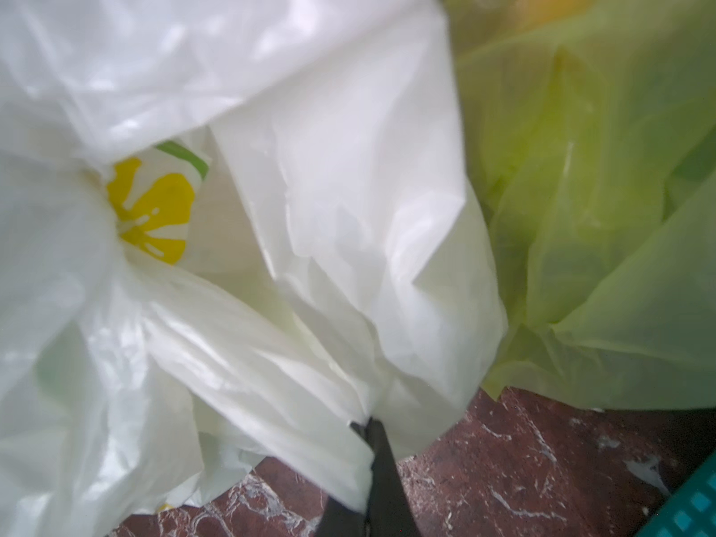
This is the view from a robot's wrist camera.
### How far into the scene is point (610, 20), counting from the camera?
6.3 centimetres

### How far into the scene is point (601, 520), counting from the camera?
15.4 centimetres

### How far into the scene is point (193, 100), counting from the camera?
5.1 centimetres

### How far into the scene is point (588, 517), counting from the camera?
15.5 centimetres

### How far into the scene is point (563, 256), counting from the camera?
9.9 centimetres

